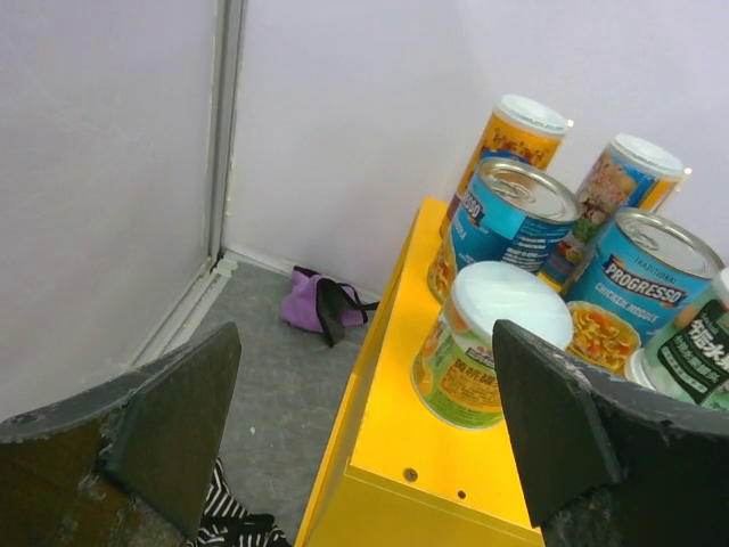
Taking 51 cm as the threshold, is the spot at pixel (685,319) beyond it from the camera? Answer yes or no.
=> No
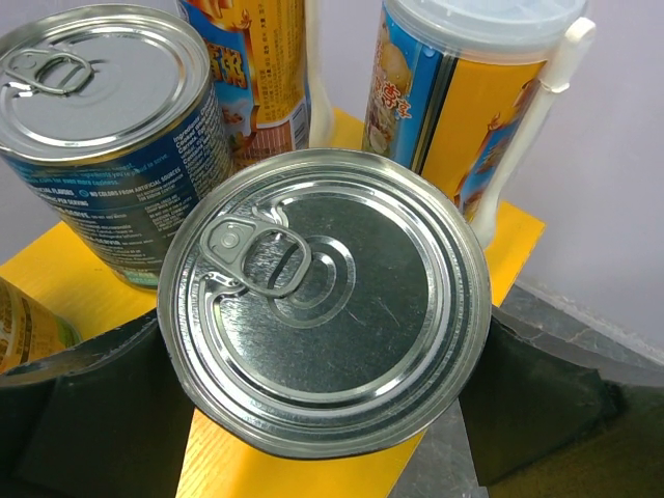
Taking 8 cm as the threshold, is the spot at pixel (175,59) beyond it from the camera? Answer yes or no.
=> Yes
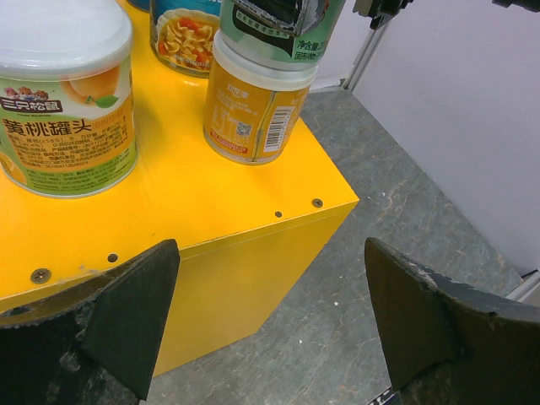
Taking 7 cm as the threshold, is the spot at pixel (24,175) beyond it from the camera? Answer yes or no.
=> Yes
